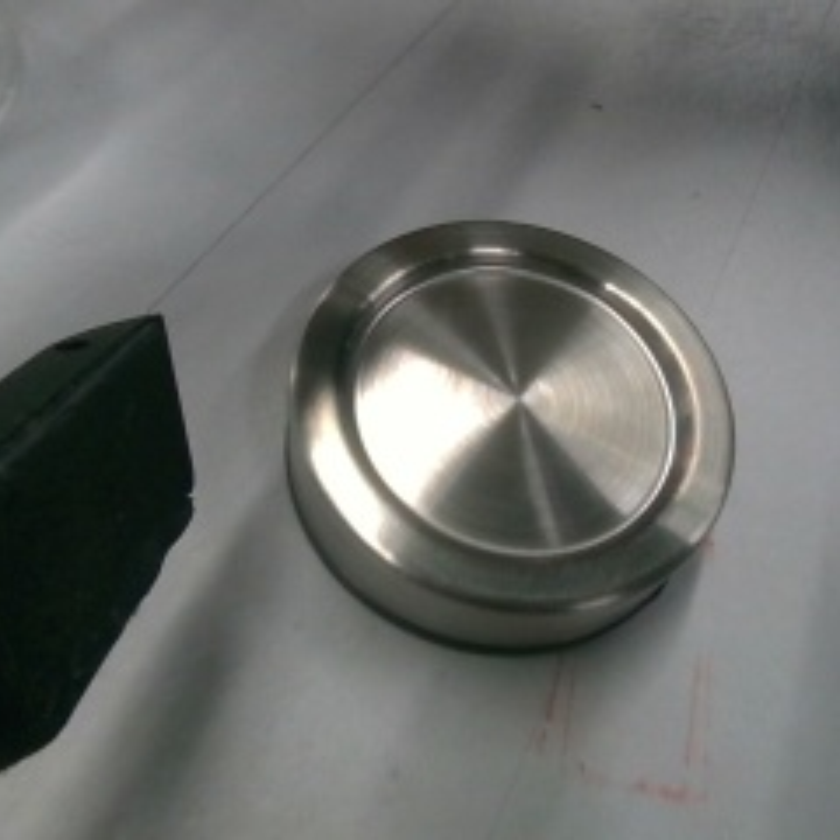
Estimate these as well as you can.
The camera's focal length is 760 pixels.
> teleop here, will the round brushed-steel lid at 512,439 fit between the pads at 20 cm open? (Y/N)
Y
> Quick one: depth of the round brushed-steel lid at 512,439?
4.6 in
